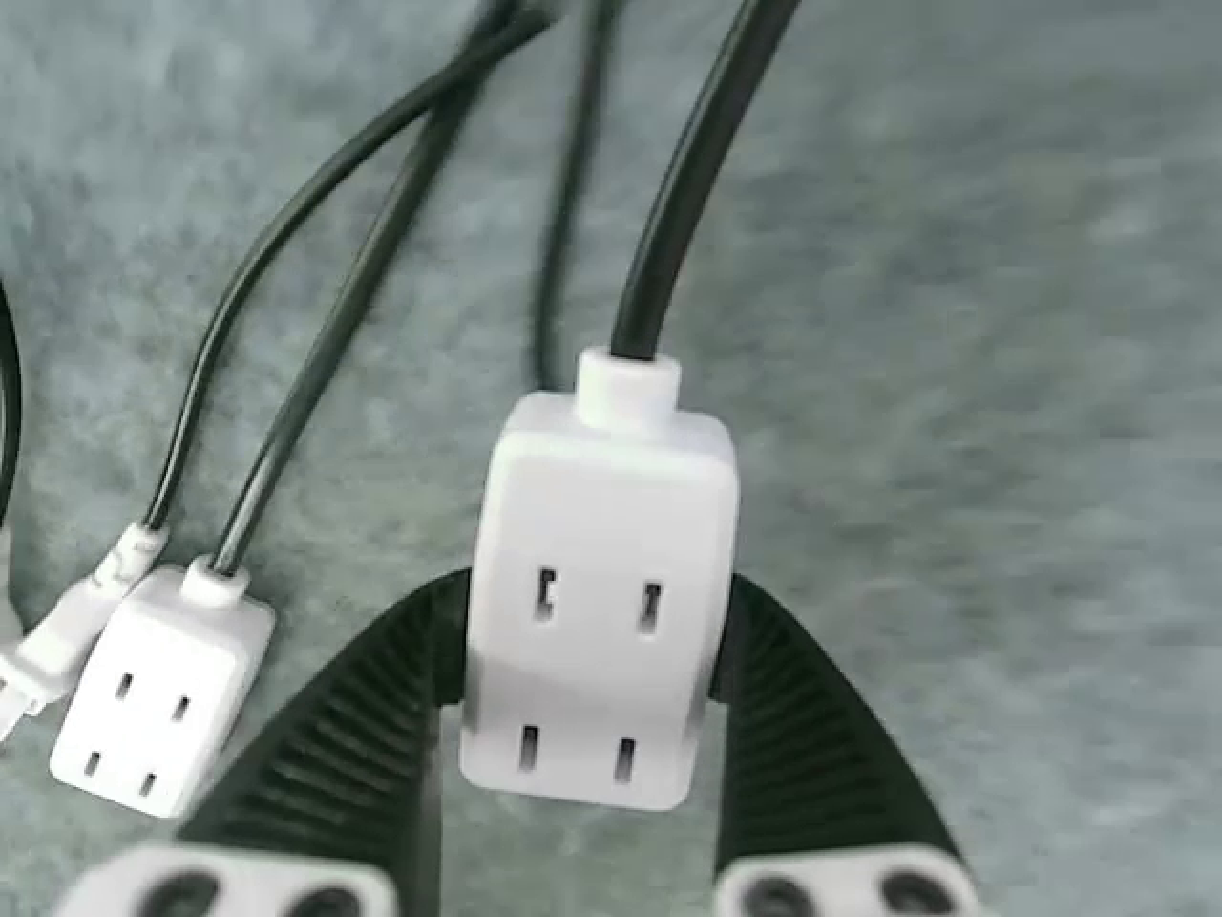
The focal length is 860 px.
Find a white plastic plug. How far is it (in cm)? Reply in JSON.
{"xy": [608, 524], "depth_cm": 11.2}
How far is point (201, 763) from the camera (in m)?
0.18
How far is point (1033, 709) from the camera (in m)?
0.20
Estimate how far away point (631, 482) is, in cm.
11.2
